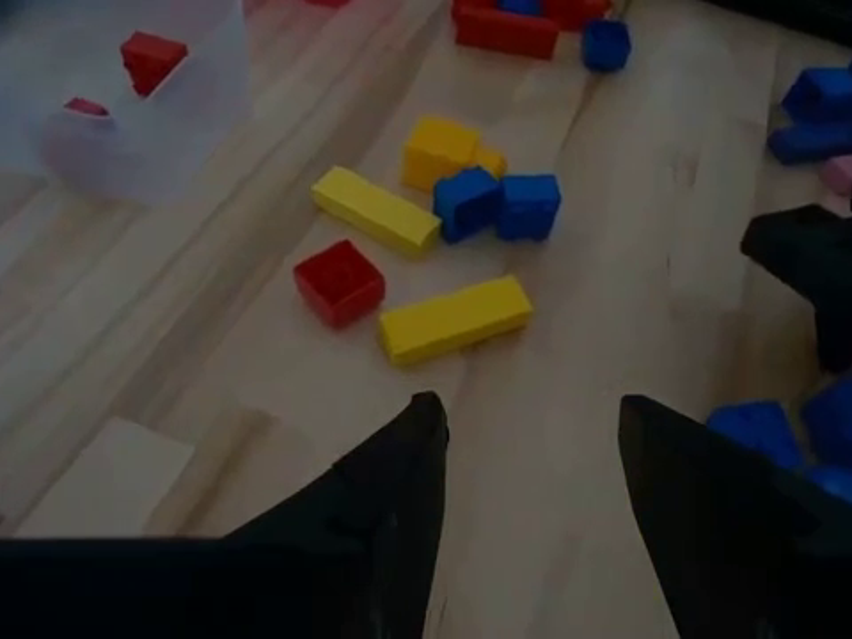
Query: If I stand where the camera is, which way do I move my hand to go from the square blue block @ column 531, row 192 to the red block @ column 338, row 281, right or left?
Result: left
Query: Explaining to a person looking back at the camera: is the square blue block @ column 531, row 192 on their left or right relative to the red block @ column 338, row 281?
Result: left
